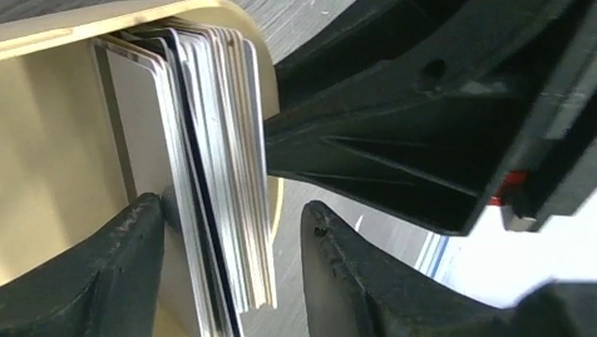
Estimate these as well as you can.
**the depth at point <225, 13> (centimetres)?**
15.3

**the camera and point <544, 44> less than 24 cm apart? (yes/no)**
Yes.

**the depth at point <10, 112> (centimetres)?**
13.5

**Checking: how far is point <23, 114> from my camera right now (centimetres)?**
13.8

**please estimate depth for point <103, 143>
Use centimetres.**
16.7

